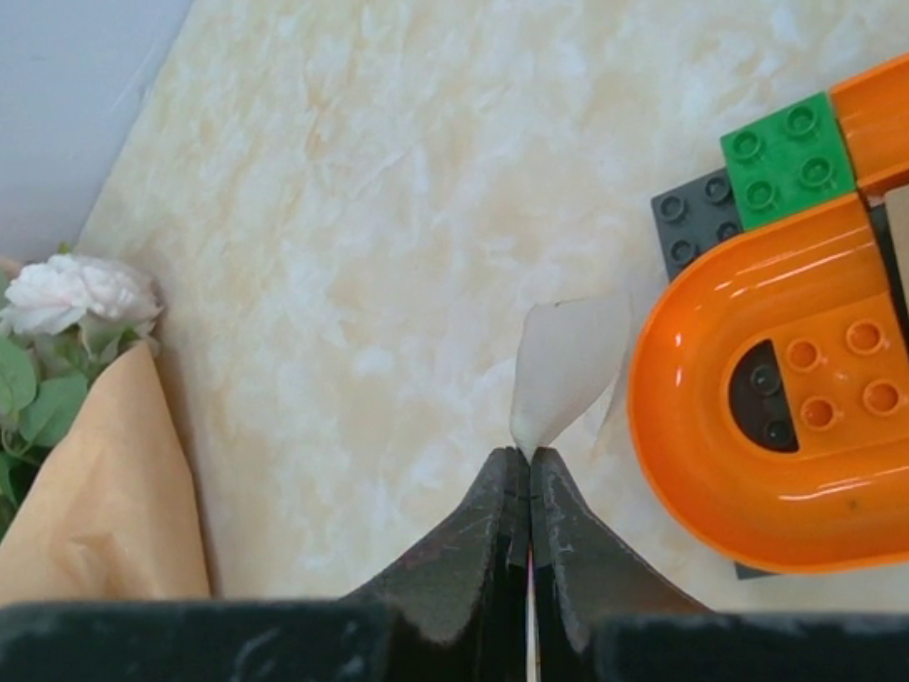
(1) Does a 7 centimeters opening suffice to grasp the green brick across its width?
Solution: Yes
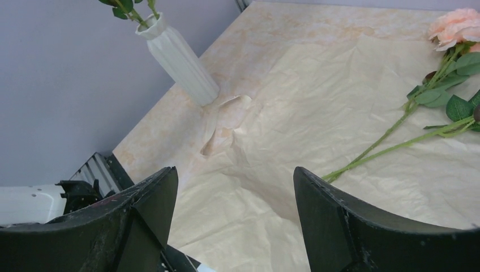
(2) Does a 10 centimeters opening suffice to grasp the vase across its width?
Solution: Yes
